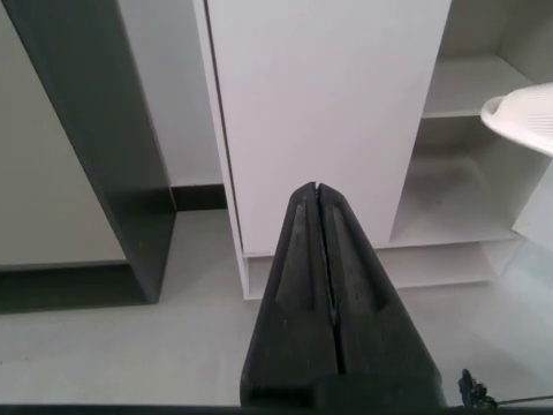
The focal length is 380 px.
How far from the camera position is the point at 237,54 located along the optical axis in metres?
0.39

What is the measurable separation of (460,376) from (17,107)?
70.0 centimetres

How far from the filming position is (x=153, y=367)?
1.970 feet

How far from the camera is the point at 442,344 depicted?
0.61 m

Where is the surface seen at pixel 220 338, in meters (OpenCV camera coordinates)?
(-0.093, 0.220, 0.631)

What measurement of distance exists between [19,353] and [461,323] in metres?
0.74

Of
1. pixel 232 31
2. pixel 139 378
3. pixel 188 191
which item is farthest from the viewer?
pixel 188 191

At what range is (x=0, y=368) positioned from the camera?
606mm

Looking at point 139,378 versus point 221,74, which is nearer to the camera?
point 221,74

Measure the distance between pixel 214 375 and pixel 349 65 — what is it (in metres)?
0.49

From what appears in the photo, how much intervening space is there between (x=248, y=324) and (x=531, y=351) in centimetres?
47.4

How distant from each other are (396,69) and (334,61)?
6.9cm

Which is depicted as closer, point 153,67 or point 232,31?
point 232,31

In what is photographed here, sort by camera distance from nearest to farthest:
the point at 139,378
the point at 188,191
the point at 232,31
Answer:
the point at 232,31, the point at 139,378, the point at 188,191

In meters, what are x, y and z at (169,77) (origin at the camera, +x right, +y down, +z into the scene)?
(-0.186, -0.227, 0.667)

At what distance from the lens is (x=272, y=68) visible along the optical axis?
0.40 metres

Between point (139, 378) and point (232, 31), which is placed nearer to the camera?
point (232, 31)

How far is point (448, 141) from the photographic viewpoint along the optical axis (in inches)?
29.50

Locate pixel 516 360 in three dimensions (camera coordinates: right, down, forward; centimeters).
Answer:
(39.0, 24.8, 59.1)

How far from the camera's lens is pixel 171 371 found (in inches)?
23.42

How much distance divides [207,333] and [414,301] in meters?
0.37

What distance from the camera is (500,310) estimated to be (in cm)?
65.0

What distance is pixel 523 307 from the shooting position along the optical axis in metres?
0.65
